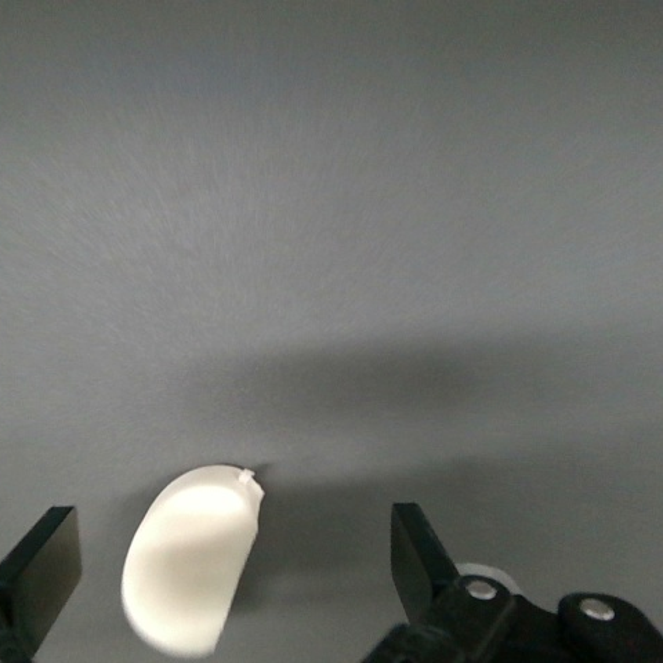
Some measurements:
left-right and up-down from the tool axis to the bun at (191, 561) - left: 2 centimetres / down: 2 centimetres
